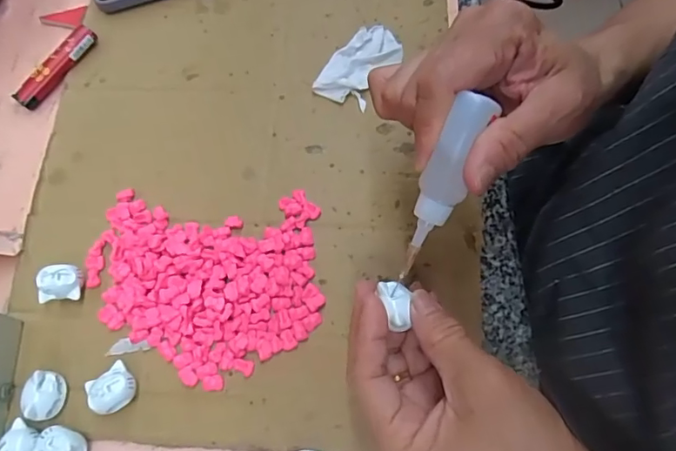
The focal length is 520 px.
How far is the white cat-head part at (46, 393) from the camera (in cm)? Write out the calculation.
Endpoints: (42, 370), (42, 421)
Actual span ≈ 2.9 cm
Span in pixels = 421 − 370 = 51 px
Distance = focal length × actual span / span in pixels = 520 × 2.9 / 51 = 29.6 cm
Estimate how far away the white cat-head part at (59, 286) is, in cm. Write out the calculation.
Endpoints: (35, 283), (83, 283)
Actual span ≈ 2.9 cm
Span in pixels = 83 − 35 = 48 px
Distance = focal length × actual span / span in pixels = 520 × 2.9 / 48 = 31.4 cm
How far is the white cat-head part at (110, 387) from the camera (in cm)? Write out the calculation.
Endpoints: (88, 407), (132, 374)
Actual span ≈ 3.0 cm
Span in pixels = √((132 − 88)² + (407 − 374)²) = 55 px
Distance = focal length × actual span / span in pixels = 520 × 3.0 / 55 = 28.4 cm
